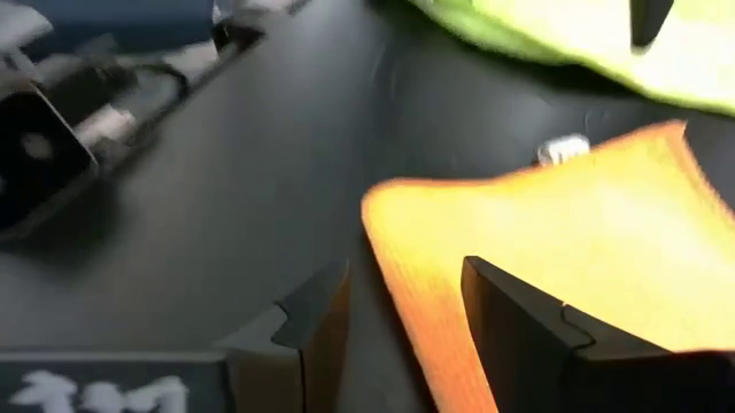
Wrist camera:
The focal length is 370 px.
- closer to camera: pixel (478, 41) or pixel (267, 303)?
= pixel (267, 303)
- Pixel (271, 249) — depth? Use centimeters. Number only.
= 13.7
- Not the pixel distance, the real one: how far is pixel (271, 249) from pixel (614, 349)? Use centimeters. Number only.
= 10.9
- Which is closest to the camera between pixel (380, 387) and pixel (498, 93)?
= pixel (380, 387)
- Okay, how far behind pixel (614, 349) does pixel (641, 116) sit? Use centimeters. Number only.
= 13.9
- Between pixel (267, 303) and pixel (498, 93), what's the distance? Use centimeters. Number only.
= 16.0
- Roughly how far is pixel (641, 116) from pixel (380, 387) in the actual scene? Use centimeters. Number only.
= 19.5
